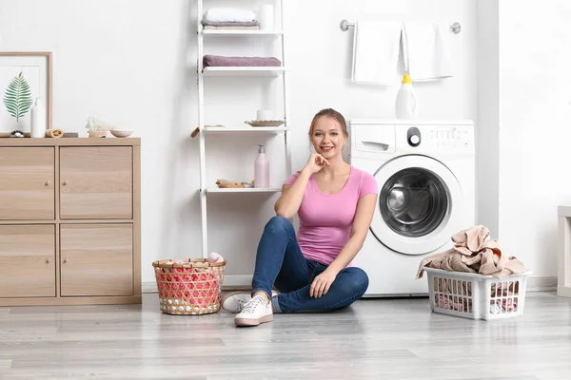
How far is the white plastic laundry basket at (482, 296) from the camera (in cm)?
285.0
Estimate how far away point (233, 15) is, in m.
3.488
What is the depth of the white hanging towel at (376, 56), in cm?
376.4
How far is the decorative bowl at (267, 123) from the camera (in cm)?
345.5
